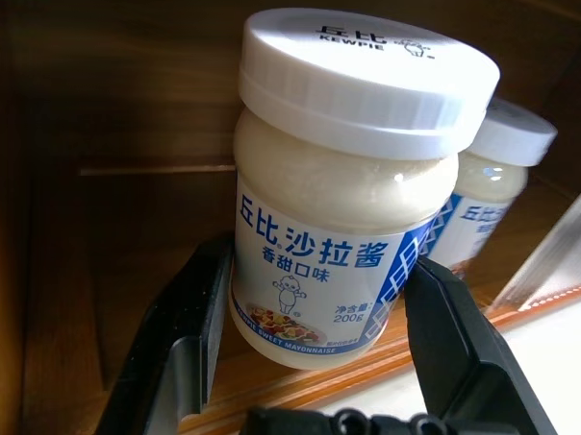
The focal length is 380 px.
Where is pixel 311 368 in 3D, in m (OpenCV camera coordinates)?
(0.006, 0.044, 0.109)

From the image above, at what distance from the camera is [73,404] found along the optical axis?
12.0 cm

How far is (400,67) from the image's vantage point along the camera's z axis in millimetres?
68

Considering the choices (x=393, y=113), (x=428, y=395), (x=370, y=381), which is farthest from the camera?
(x=370, y=381)

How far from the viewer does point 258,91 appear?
0.236 feet

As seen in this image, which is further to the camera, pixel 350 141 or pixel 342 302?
pixel 342 302

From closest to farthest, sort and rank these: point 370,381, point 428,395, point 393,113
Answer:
point 393,113, point 428,395, point 370,381

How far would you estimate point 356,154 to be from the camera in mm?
68

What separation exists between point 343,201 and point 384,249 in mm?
16

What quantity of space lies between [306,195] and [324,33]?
1.33 inches

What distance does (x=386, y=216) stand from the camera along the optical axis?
0.251ft

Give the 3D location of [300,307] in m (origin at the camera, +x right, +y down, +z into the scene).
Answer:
(0.003, 0.023, 0.094)

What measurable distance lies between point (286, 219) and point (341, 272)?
18 millimetres

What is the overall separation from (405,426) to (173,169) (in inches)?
8.22

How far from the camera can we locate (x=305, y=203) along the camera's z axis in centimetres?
7.6

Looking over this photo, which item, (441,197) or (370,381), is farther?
(370,381)

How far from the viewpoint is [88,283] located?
159mm

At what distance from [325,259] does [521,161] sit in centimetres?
10.6

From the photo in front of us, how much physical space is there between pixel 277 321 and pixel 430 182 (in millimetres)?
52

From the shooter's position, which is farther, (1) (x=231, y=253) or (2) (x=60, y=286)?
(2) (x=60, y=286)

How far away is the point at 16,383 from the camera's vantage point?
0.117 meters

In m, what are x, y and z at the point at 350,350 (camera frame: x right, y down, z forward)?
(0.017, 0.038, 0.107)

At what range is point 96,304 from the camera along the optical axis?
152 millimetres
